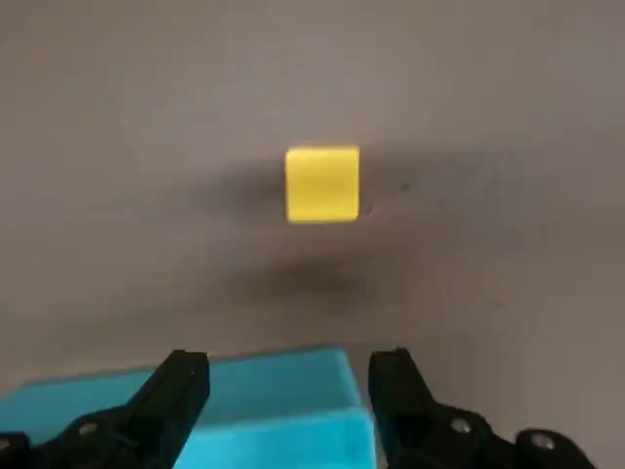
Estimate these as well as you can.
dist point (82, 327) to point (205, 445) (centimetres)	15.6
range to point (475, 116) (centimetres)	29.3
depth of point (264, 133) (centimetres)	29.1
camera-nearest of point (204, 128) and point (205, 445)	point (204, 128)
